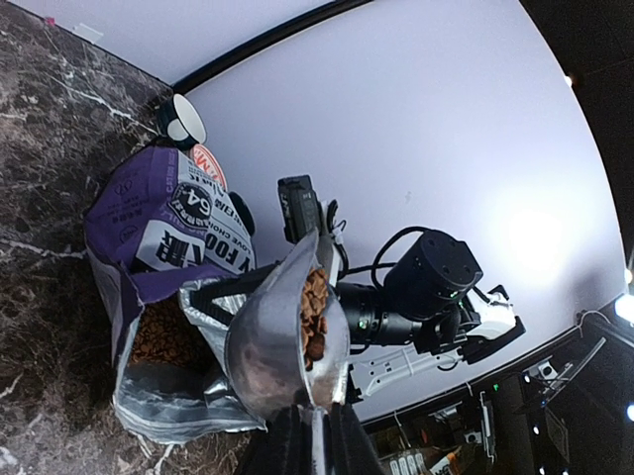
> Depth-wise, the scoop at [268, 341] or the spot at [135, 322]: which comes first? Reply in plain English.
Of the scoop at [268, 341] and the spot at [135, 322], the lower depth value goes to the scoop at [268, 341].
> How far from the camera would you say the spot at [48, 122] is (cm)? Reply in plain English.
The spot at [48, 122] lies at roughly 30.9 cm from the camera.
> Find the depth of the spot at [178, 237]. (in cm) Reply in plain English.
The camera sees the spot at [178, 237] at a depth of 28.4 cm.
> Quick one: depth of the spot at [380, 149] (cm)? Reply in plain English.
The spot at [380, 149] lies at roughly 74.5 cm from the camera.
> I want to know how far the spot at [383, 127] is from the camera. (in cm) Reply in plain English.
The camera is separated from the spot at [383, 127] by 74.0 cm.
